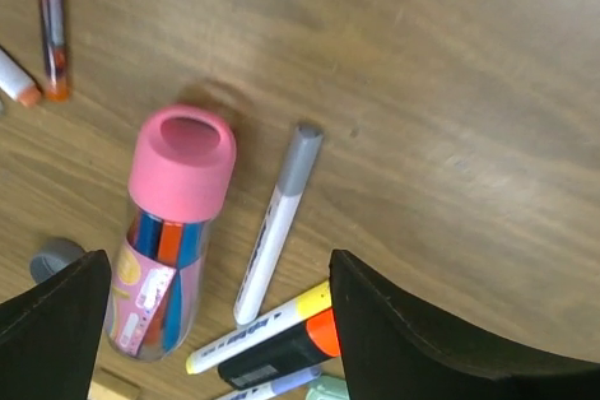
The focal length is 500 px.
how far ahead of the gripper tips is the white pen at (306,143) along its axis
Report lengths in inches. Leave out the unit.
Answer:
3
Tell me the gap between the fingertips and the green highlighter at (326,398). Report lengths in inches. Leave out the unit.
Answer:
7
I'm aiming for the white pen at (306,143): left or right from here?
Answer:
right
